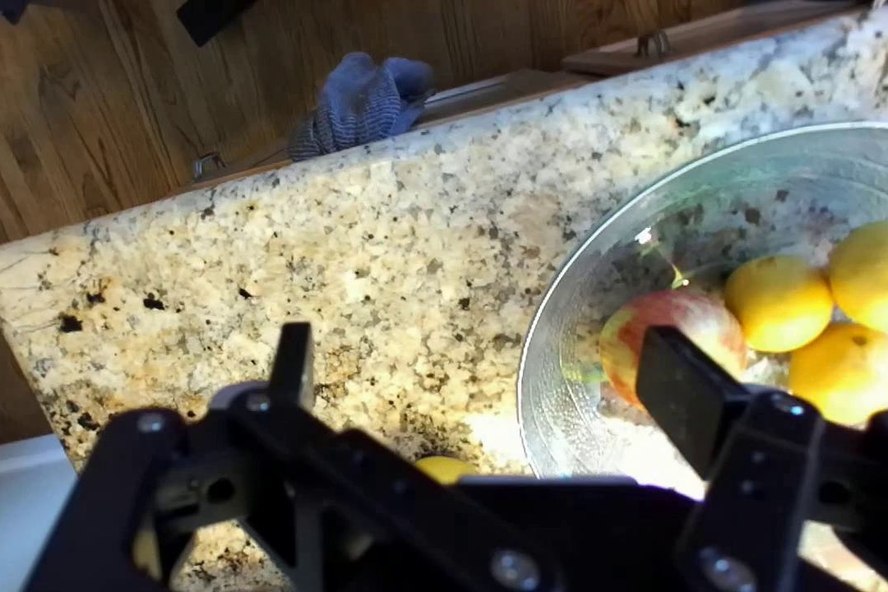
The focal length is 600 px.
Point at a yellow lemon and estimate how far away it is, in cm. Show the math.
Location: (857, 268)
Opposite edges: (858, 228), (858, 321)
Span in pixels = 321 - 228 = 93 px
Real span ≈ 5.3 cm
Distance from the camera = focal length · real span / span in pixels = 600 · 5.3 / 93 = 34.2 cm
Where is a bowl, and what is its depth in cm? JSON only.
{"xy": [770, 198], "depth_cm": 39.1}
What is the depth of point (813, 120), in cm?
37.7
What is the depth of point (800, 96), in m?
0.373
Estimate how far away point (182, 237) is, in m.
0.459
